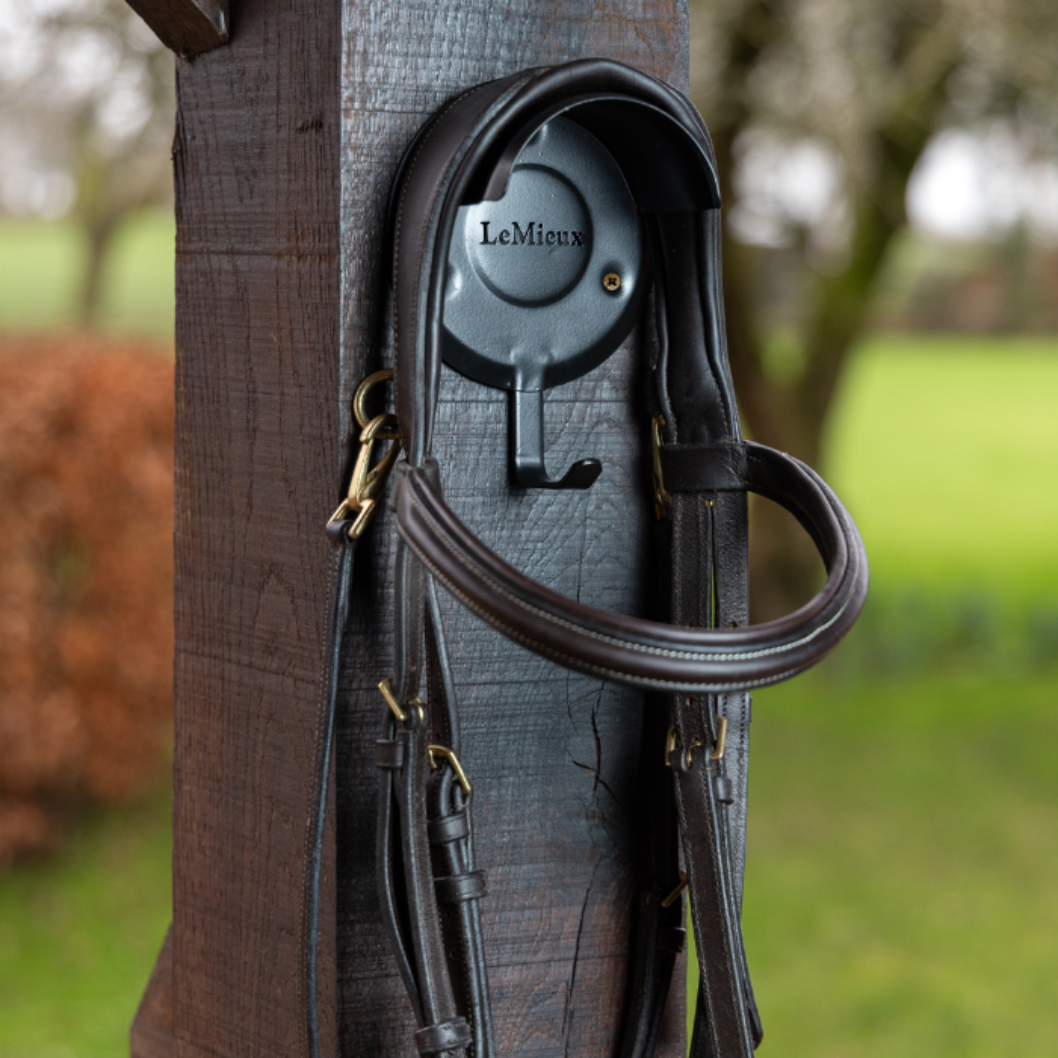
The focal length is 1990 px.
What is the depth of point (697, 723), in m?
0.757
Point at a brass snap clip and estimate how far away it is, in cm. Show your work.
Location: (363, 467)
Edge pixels: (355, 538), (384, 371)
Size in the image = sqrt((384 - 355)^2 + (538 - 371)^2) = 169 px
Actual size ≈ 6.1 cm
Depth = focal length * actual size / size in the image = 1990 * 6.1 / 169 = 71.8 cm
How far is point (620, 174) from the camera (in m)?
0.764
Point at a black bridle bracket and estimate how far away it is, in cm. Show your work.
Location: (544, 284)
Edge pixels: (517, 481), (569, 121)
Size in the image = sqrt((569 - 517)^2 + (481 - 121)^2) = 364 px
Actual size ≈ 13.7 cm
Depth = focal length * actual size / size in the image = 1990 * 13.7 / 364 = 74.9 cm
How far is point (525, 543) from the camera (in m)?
0.763
